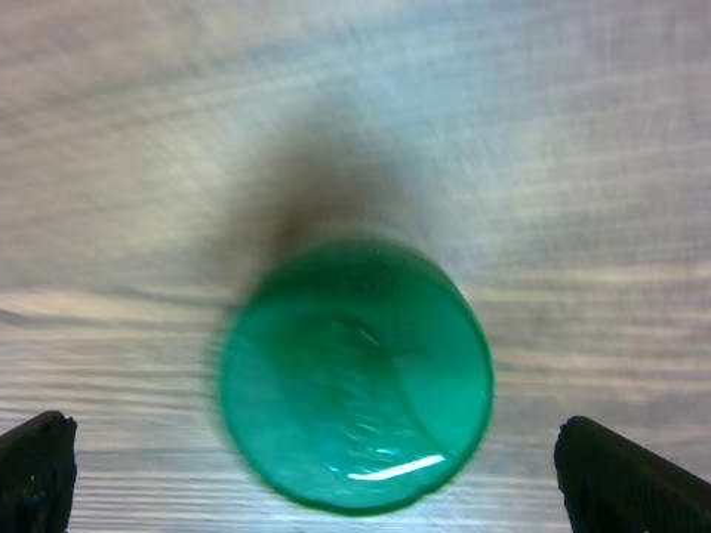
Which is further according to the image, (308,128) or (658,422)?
(658,422)

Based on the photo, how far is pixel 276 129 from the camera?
0.181 m

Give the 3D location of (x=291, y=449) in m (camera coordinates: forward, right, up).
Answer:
(0.122, -0.017, -0.047)

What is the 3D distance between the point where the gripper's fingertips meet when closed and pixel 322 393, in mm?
24

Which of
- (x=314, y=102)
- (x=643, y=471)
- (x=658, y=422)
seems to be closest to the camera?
(x=643, y=471)

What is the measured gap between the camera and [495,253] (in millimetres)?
190

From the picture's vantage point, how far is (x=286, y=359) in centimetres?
11.9

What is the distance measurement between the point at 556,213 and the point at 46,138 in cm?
20.0

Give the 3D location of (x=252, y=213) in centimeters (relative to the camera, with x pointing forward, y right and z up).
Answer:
(18.6, -4.1, 2.1)

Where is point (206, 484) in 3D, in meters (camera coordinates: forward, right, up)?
(0.207, -0.066, -0.096)

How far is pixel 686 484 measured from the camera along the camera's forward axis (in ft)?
0.228

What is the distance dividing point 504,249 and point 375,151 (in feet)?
0.205

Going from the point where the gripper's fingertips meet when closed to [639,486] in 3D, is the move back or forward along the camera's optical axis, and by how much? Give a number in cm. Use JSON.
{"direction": "back", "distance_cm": 2.0}

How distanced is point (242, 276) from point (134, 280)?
0.045 m

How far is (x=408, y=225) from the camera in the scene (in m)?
0.188

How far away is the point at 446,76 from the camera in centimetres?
17.8

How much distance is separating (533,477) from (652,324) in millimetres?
79

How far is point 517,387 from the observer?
0.656 ft

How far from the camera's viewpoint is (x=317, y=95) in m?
0.179

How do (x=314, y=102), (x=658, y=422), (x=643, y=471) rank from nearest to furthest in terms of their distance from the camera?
(x=643, y=471) → (x=314, y=102) → (x=658, y=422)

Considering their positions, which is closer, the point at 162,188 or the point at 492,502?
the point at 162,188

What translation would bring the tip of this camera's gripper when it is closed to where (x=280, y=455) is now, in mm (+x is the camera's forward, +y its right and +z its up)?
(27, -13, -14)

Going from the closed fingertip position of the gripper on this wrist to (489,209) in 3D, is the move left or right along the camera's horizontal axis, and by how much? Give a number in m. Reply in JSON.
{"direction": "right", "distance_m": 0.057}

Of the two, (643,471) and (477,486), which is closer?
(643,471)

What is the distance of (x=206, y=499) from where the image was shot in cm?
20.9

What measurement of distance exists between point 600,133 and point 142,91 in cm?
17.3

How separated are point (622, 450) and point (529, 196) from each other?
0.402 feet
